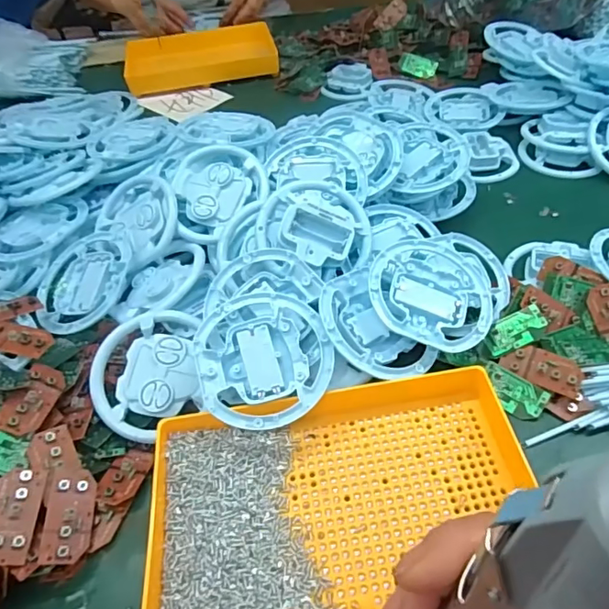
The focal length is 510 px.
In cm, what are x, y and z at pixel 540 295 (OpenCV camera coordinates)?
(20.6, -0.8, 43.6)

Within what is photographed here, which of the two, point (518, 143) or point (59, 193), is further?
point (518, 143)

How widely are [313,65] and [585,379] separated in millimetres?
655

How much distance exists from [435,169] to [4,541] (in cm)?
48.2

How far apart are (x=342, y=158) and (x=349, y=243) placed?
0.334ft

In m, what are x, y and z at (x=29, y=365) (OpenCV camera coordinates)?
(-0.219, 0.048, 0.421)

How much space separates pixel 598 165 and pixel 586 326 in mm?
265

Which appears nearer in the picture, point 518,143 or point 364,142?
point 364,142

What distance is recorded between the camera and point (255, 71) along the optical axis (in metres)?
0.857

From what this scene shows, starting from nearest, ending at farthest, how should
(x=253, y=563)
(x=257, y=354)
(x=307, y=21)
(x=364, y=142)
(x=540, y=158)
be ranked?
1. (x=253, y=563)
2. (x=257, y=354)
3. (x=364, y=142)
4. (x=540, y=158)
5. (x=307, y=21)

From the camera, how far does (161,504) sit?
345 millimetres

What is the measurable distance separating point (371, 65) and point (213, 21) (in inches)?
16.18

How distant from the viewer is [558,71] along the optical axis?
633 mm

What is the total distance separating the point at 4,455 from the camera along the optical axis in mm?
367

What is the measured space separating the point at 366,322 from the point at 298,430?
0.334ft

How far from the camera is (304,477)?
1.201ft

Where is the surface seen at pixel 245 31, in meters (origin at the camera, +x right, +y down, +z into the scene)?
(-0.103, -0.483, 0.898)

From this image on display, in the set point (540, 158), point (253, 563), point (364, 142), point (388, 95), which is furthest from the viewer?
point (388, 95)

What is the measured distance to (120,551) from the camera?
35.8 cm

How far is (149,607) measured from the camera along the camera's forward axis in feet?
0.974

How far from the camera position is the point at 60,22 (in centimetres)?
242.4

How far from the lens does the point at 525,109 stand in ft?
2.152

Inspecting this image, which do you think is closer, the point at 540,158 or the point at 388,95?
the point at 540,158
